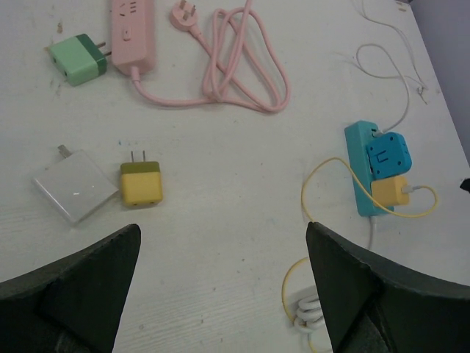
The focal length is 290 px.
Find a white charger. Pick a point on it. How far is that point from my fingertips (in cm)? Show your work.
Where the fingertips would meet: at (223, 226), depth ≈ 14.8 cm
White charger: at (74, 184), depth ≈ 27.4 cm
Ahead = object depth - fingertip depth = 27.4 - 14.8 = 12.6 cm
Right of the fingertips ≈ -15.2 cm
Down from the fingertips ≈ -1.9 cm
Straight-line distance = sqrt(ahead^2 + right^2 + down^2) = sqrt(12.6^2 + (-15.2)^2 + (-1.9)^2) = 19.8 cm
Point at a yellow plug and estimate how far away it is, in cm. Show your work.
Location: (387, 191)
Edge pixels: (372, 194), (401, 190)
Apparent size = sqrt((401 - 372)^2 + (194 - 190)^2) = 29 px
True size ≈ 4.1 cm
Depth = focal length * true size / apparent size = 290 * 4.1 / 29 = 41.0 cm
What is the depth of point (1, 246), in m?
0.260
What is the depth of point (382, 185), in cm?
42.4
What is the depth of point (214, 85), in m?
0.358
